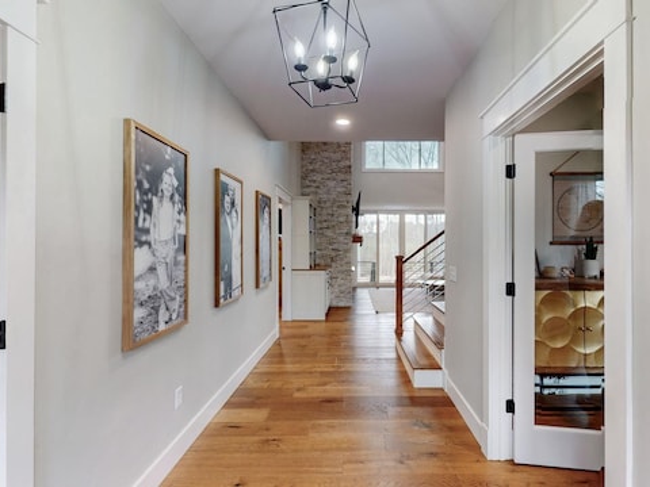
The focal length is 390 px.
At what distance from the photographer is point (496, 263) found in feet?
7.39

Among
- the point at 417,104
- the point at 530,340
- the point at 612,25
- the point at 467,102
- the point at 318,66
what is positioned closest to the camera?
the point at 612,25

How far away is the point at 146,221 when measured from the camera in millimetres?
1988

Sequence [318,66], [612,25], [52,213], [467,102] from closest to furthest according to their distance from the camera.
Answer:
[612,25], [52,213], [318,66], [467,102]

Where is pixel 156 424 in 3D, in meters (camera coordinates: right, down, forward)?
(-0.89, 0.96, 2.17)

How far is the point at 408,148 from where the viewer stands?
9.95 metres

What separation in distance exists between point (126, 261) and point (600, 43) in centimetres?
206

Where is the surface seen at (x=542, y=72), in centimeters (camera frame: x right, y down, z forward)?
(96, -75, 164)

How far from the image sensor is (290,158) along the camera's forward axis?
6781 mm

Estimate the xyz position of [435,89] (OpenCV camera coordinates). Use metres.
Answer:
(0.92, -1.27, 3.16)

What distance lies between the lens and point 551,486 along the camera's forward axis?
2.00 meters

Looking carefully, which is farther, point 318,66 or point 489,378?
point 489,378

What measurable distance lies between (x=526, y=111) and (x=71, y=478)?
2503 millimetres

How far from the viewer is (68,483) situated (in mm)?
1537

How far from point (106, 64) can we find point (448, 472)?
8.75 feet

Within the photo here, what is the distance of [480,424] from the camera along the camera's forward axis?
7.97 ft

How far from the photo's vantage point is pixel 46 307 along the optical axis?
1430mm

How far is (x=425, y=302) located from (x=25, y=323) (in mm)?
5636

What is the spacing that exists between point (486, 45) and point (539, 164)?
31.7 inches

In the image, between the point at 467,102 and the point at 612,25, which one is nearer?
the point at 612,25

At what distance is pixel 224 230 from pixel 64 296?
5.35ft

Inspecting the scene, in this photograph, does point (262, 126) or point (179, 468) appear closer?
point (179, 468)

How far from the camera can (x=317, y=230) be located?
8316 mm
